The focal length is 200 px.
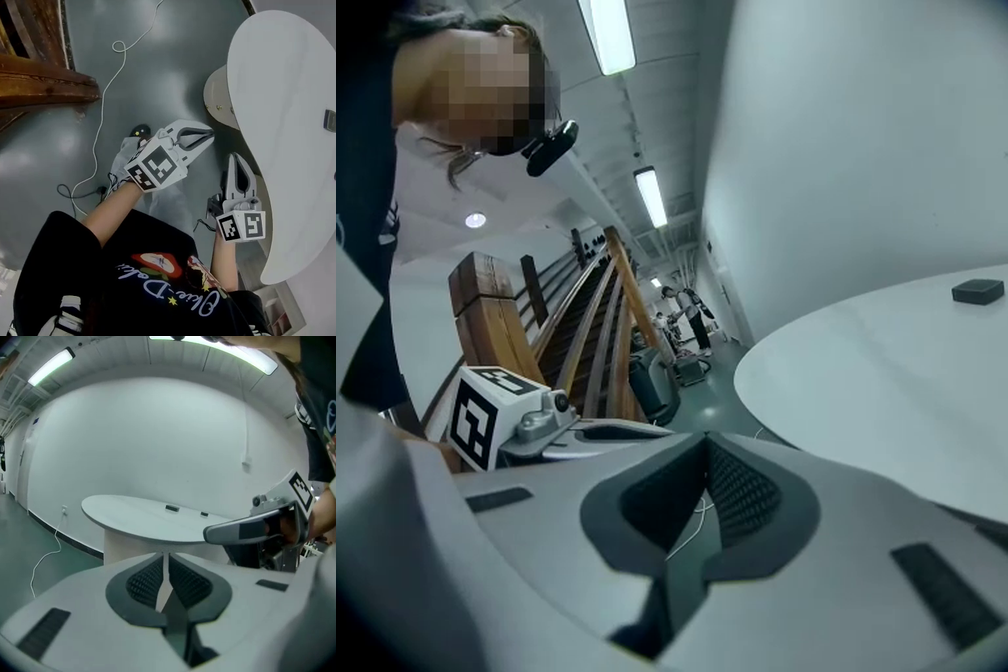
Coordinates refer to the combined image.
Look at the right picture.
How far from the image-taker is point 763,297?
1.708m

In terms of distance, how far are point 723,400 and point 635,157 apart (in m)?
2.741

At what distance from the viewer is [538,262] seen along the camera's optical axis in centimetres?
311.8

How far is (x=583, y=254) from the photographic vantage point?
15.189ft

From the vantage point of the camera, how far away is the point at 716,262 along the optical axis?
2.969m

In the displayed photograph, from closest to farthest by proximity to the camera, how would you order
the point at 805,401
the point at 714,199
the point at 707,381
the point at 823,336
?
the point at 805,401 → the point at 823,336 → the point at 714,199 → the point at 707,381

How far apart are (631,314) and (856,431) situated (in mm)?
2535

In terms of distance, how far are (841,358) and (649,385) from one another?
172.4 centimetres

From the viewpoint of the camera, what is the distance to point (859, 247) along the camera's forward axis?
19.38 inches

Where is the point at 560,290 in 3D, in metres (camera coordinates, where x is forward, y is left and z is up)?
(3.338, 2.027, 0.791)

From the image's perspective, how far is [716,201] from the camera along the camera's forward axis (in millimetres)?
1829

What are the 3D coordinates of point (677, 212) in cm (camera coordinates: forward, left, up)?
(275.3, -4.1, 189.4)

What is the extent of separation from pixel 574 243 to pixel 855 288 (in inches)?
219.87

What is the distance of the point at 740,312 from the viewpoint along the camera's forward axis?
272.2 centimetres

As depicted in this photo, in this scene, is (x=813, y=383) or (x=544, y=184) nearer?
(x=813, y=383)

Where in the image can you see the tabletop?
(914, 380)

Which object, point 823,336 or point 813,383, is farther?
point 823,336

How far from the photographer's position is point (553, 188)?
3.768 metres
